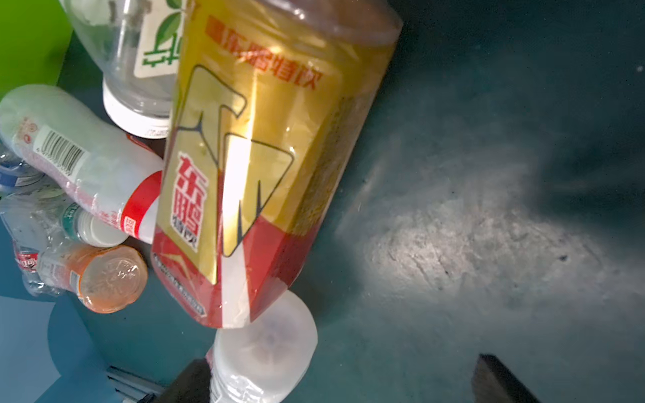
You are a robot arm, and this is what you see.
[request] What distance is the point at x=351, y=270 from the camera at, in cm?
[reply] 18.5 centimeters
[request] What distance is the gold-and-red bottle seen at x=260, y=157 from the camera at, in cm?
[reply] 10.3 centimeters
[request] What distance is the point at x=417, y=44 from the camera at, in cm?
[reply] 11.9 centimeters
